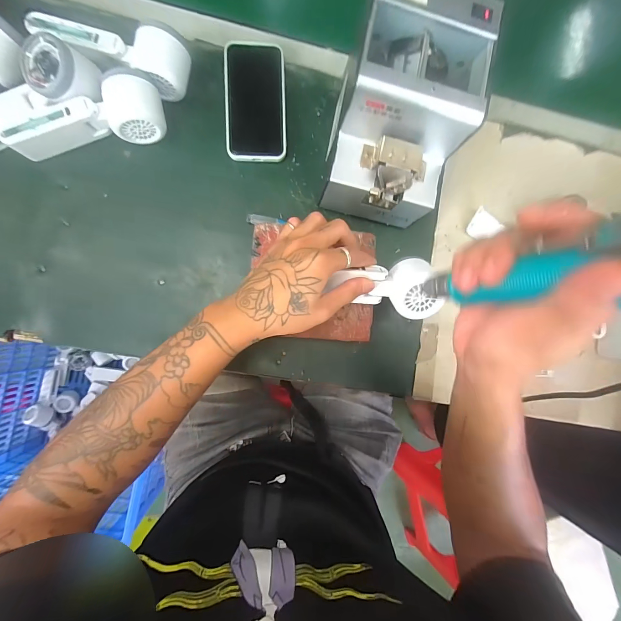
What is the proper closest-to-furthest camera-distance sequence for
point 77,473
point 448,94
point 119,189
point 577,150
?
1. point 77,473
2. point 448,94
3. point 119,189
4. point 577,150

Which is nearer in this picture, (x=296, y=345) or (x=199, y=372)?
(x=199, y=372)

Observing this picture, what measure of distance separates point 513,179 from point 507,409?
368mm

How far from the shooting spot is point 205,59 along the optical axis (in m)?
0.383

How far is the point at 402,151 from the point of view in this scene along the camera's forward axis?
310mm

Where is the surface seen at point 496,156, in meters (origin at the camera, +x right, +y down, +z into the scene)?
(0.267, -0.221, 0.439)

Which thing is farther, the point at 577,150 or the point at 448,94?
the point at 577,150

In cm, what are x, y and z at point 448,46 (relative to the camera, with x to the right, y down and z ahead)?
(13.6, -26.0, 30.2)

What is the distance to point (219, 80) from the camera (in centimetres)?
38.3

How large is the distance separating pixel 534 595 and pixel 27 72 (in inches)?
28.06

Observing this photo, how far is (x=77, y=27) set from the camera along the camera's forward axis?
13.40 inches

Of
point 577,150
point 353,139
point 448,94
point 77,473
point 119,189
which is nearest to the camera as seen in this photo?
point 77,473

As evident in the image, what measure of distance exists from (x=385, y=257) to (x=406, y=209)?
0.224 ft

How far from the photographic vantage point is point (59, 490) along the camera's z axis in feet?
0.785

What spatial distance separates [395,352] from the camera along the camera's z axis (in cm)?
40.9

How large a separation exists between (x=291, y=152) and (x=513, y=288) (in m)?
0.329

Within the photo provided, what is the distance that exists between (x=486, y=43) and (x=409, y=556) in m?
1.380

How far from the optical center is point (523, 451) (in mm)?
281

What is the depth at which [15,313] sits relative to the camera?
1.167 ft

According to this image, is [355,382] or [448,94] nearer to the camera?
[448,94]

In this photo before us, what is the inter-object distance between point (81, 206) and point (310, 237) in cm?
29.2

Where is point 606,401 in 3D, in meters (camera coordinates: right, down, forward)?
(0.430, 0.132, 0.445)

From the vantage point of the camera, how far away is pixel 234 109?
386 millimetres
